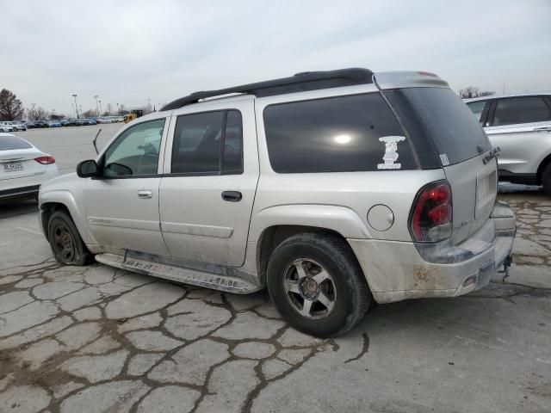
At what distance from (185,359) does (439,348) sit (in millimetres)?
1674

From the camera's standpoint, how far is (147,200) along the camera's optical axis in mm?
3826

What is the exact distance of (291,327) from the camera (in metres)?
3.24

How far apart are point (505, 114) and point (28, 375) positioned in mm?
7451

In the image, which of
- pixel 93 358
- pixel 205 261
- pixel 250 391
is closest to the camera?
pixel 250 391

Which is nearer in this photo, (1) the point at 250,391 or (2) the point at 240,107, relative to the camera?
(1) the point at 250,391

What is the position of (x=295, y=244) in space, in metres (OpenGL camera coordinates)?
(0.14, -0.26, -2.94)

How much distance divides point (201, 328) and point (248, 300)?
0.57 metres

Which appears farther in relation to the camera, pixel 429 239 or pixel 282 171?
pixel 282 171

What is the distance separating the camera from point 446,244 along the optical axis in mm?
2590

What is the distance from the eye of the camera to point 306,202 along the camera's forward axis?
288 cm

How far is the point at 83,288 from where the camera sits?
14.0 feet

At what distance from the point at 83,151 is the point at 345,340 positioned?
20971mm

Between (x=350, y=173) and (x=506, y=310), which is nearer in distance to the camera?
(x=350, y=173)

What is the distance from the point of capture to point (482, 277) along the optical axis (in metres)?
2.69

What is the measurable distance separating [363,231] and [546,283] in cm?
215

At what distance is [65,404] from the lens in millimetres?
2516

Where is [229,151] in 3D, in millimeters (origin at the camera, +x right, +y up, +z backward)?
(-356, 422, -3369)

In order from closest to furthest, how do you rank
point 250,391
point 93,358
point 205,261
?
point 250,391, point 93,358, point 205,261

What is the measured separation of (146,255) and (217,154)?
1.37 metres

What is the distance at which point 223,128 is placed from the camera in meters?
3.44

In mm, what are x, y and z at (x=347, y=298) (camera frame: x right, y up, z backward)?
(463, -590, -2809)

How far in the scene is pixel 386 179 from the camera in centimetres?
260
